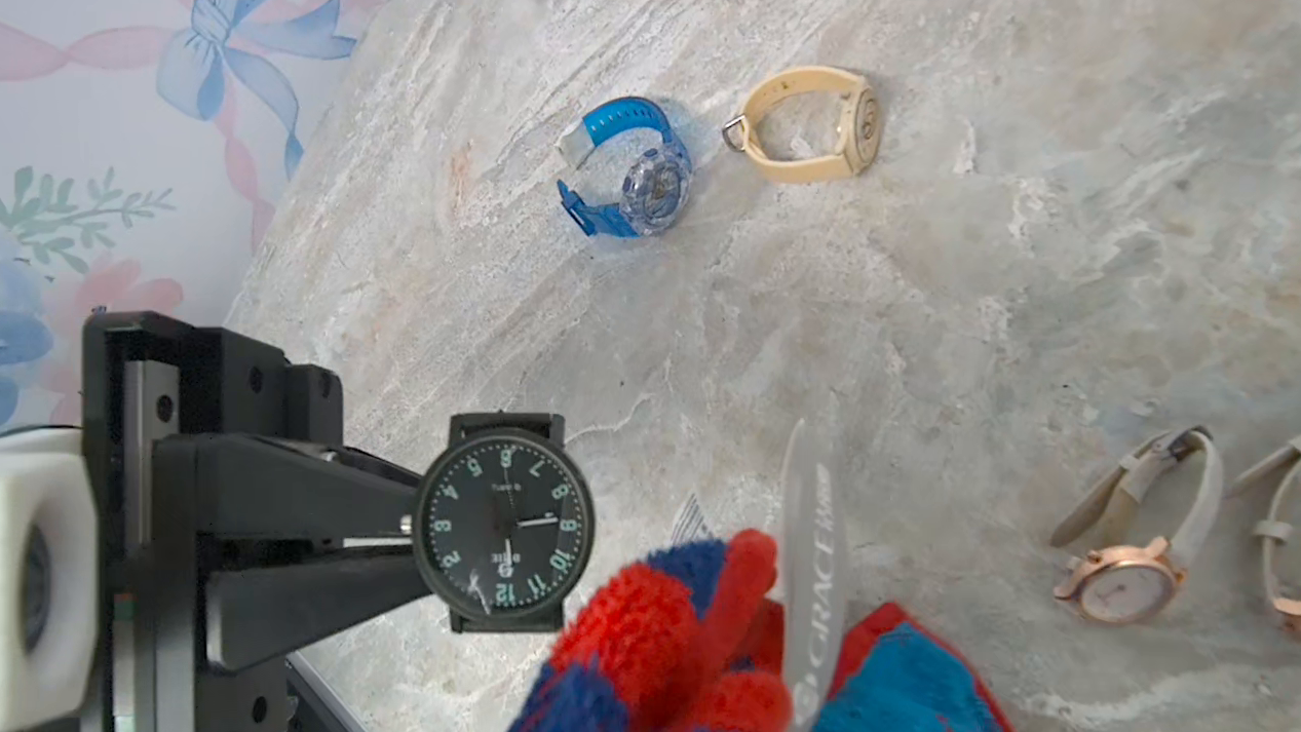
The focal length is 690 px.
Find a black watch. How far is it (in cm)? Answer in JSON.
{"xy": [504, 524], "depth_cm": 15.0}
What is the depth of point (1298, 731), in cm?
21.1
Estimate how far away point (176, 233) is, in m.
0.60
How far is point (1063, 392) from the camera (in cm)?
26.5
